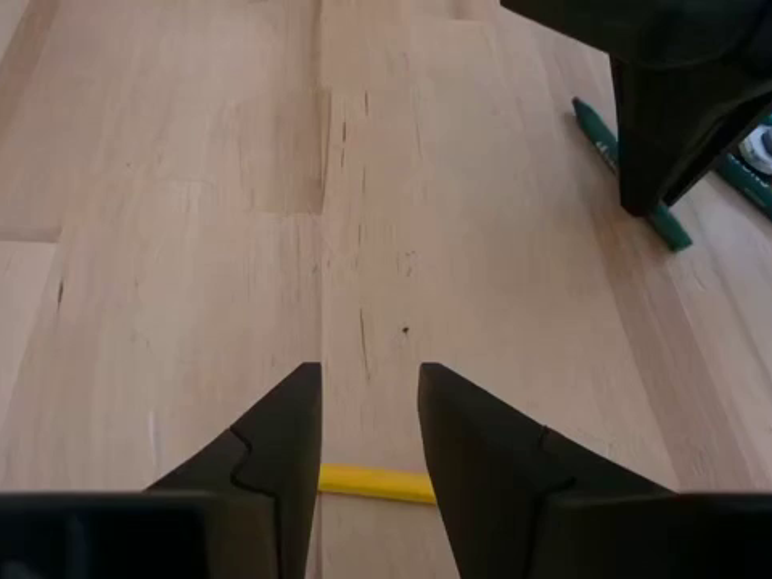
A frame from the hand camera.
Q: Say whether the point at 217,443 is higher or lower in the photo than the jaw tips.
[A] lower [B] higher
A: [A] lower
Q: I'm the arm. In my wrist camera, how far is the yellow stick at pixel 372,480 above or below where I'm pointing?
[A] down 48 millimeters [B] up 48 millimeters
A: [A] down 48 millimeters
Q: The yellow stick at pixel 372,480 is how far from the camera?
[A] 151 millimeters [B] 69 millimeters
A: [A] 151 millimeters
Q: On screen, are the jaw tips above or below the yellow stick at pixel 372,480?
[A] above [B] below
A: [A] above
